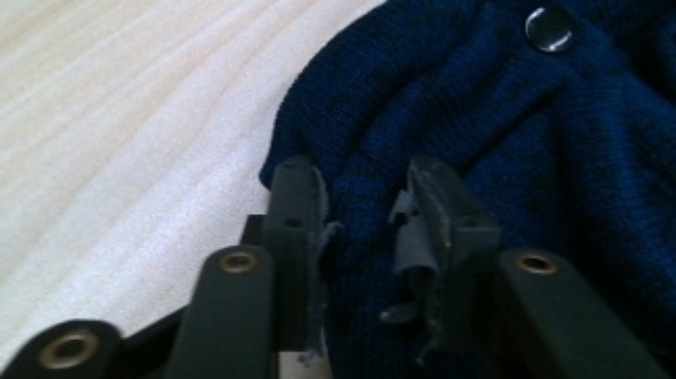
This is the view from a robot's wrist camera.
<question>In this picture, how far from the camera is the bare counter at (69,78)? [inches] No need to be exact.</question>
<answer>~5 in</answer>
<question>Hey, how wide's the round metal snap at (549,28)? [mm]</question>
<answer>~10 mm</answer>
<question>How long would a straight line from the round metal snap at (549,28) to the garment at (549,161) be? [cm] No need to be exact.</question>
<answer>~3 cm</answer>
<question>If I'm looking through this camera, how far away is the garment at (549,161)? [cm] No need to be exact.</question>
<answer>~9 cm</answer>
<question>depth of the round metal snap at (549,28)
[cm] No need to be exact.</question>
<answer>~10 cm</answer>
